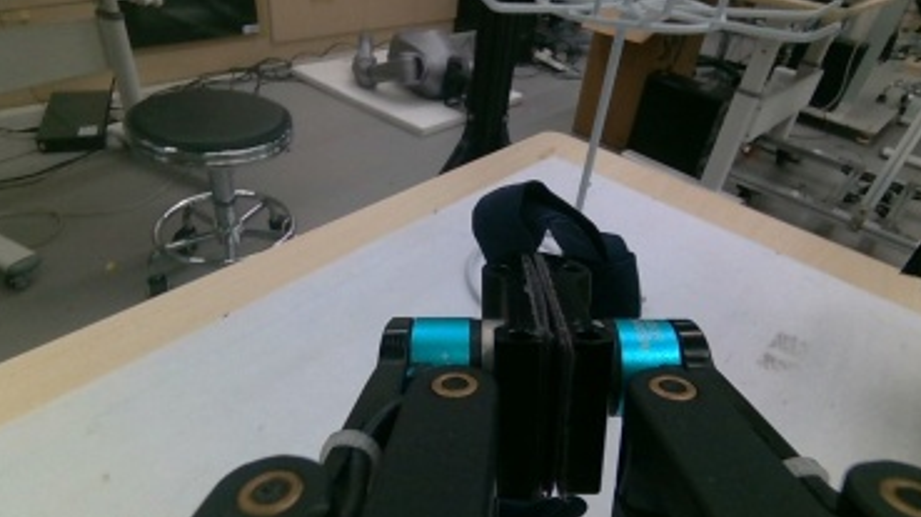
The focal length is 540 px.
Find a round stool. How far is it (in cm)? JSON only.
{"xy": [213, 131], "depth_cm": 105.0}
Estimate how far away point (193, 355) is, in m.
0.324
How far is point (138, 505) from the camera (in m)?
0.250
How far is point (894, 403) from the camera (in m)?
0.363
